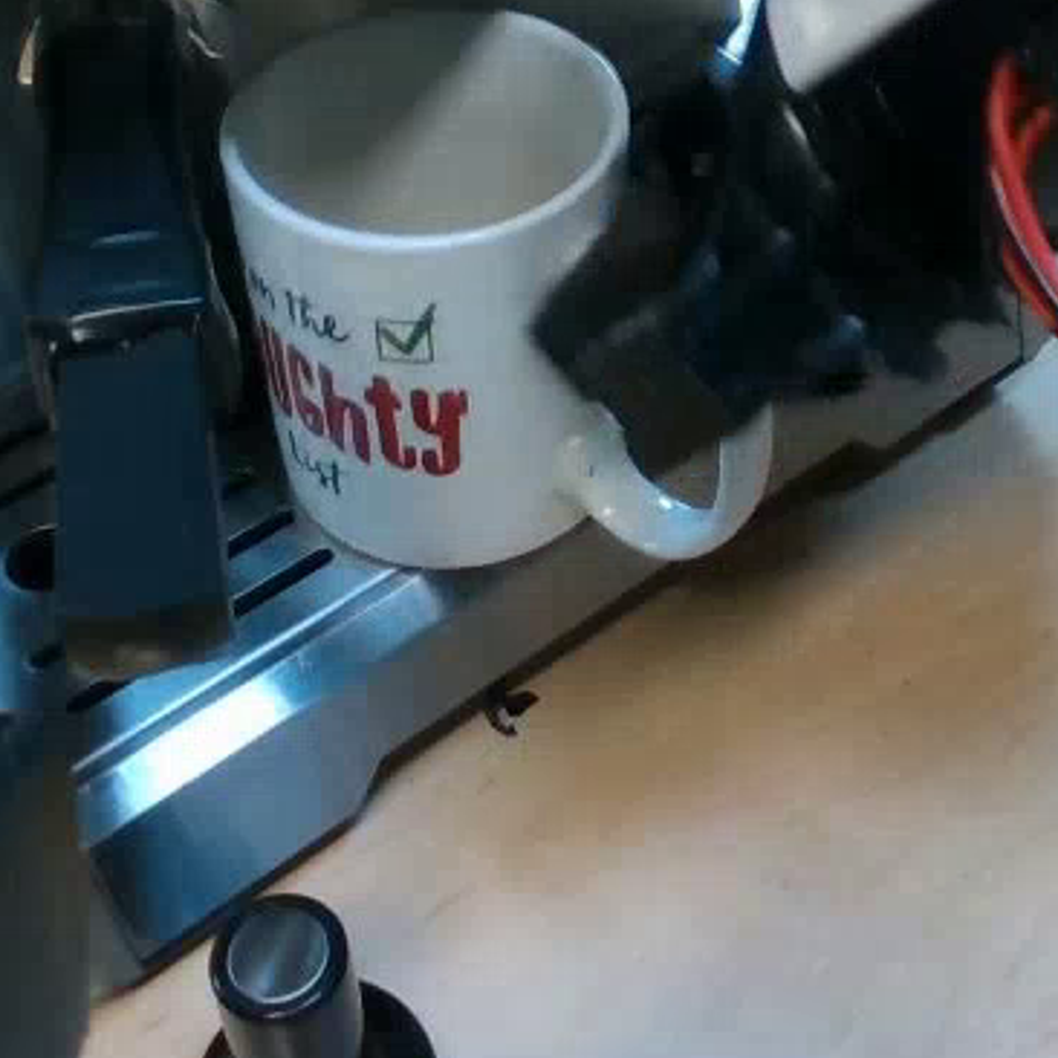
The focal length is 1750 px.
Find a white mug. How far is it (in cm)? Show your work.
Location: (420, 160)
Edges: (435, 12), (548, 540)
Apparent span = √((548 - 435)² + (540 - 12)²) = 540 px
Physical span ≈ 11.7 cm
Depth = focal length × physical span / apparent span = 1750 × 11.7 / 540 = 37.9 cm
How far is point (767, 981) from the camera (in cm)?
37.6
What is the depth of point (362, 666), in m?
0.375
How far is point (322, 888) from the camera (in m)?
0.393
